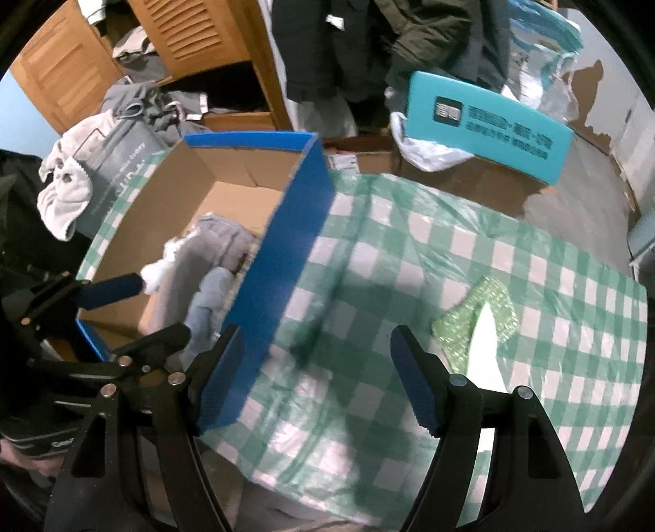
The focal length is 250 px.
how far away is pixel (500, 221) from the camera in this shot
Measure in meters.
0.254 meters
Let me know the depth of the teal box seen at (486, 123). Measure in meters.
0.321 meters
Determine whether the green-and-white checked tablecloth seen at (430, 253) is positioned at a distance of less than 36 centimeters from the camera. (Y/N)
Y
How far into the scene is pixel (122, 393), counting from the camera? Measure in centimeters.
6.1 centimeters
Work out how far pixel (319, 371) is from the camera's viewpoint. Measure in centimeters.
23.4 centimeters
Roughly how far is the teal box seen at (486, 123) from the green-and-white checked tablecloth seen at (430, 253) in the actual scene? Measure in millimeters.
297 millimeters
